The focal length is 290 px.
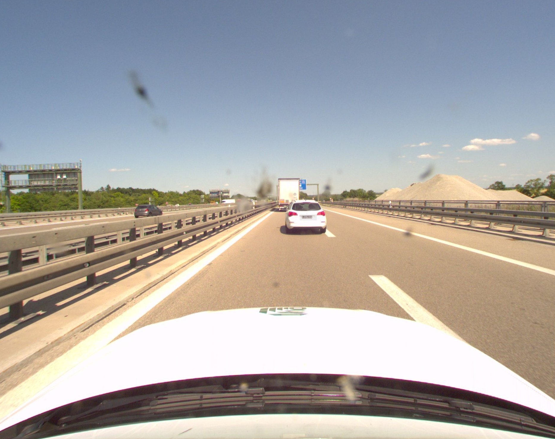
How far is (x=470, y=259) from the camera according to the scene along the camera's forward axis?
697 centimetres

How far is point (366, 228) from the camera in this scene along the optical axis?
14.6 m

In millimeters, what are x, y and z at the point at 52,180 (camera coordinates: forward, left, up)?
(57096, 44536, 7788)

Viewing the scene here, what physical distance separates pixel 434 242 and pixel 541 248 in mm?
2715

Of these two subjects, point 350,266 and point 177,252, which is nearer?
point 350,266

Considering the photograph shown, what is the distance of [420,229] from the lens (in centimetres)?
1341

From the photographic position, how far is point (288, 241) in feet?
34.3

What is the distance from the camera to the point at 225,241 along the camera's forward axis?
10.6m

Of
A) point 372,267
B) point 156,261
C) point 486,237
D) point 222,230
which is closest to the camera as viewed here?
point 372,267

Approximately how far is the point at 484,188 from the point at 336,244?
85990 millimetres

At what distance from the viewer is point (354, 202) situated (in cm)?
3912

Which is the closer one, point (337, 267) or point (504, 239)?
point (337, 267)

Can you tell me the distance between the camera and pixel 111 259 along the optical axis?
4835mm

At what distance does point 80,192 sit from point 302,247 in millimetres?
61491

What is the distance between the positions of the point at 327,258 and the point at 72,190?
214 ft

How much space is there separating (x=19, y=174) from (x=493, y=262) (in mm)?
74765

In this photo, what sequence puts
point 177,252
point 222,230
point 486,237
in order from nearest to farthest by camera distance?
point 177,252 < point 486,237 < point 222,230

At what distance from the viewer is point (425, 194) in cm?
7684

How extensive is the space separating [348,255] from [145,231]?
7.12 meters

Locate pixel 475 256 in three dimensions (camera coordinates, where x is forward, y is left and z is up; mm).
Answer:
(7350, -5004, -906)

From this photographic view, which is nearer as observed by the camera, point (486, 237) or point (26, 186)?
point (486, 237)

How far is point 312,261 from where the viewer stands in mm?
7033

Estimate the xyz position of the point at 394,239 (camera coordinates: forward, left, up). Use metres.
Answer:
(10.48, -4.25, -0.71)
